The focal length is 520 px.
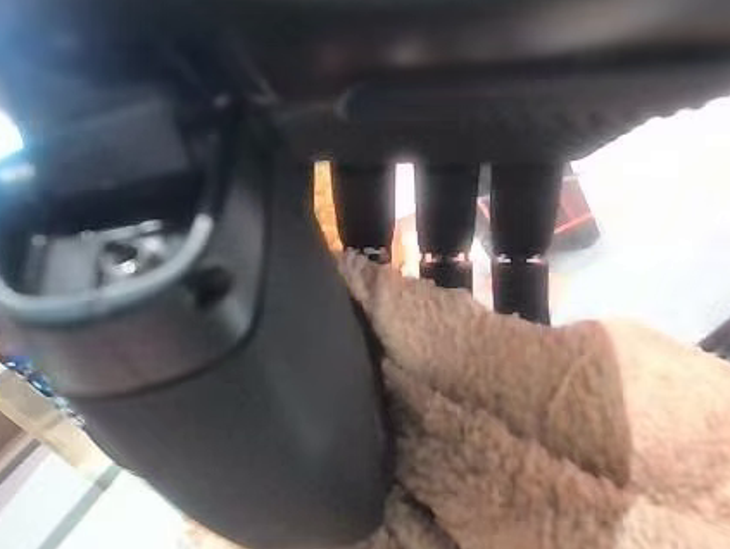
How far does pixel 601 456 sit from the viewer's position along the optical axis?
0.230ft

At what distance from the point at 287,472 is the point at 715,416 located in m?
0.06

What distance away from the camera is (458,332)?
0.254 feet

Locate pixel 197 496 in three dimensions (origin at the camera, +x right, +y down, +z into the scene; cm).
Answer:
(-2.0, 2.7, 6.5)

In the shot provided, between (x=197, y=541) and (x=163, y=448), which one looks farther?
(x=197, y=541)

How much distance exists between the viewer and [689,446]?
7.0 cm

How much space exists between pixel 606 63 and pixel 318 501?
0.206 feet

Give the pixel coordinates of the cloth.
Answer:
(611,532)

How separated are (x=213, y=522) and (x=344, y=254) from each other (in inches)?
1.73

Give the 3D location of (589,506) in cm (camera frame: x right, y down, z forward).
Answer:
(3.0, 3.1, 6.8)

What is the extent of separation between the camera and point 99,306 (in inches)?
1.96

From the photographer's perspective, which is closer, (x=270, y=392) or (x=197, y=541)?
(x=270, y=392)

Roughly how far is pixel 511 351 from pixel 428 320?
0.043 ft

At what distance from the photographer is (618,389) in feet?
0.24

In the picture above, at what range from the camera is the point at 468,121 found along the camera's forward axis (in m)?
0.06

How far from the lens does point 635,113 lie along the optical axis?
5.9 cm

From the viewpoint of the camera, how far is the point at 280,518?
0.07 meters
